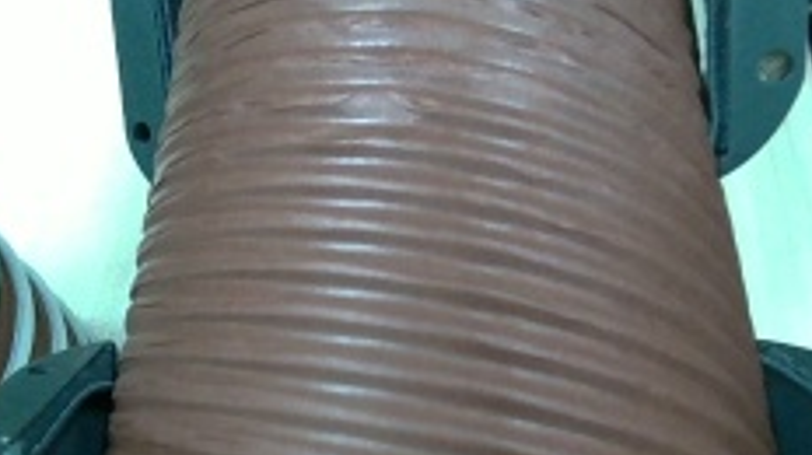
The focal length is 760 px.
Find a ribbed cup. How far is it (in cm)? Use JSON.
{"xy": [453, 348], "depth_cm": 6.0}
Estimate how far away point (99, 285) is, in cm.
21.9
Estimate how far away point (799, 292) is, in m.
0.184
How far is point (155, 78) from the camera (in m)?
0.107
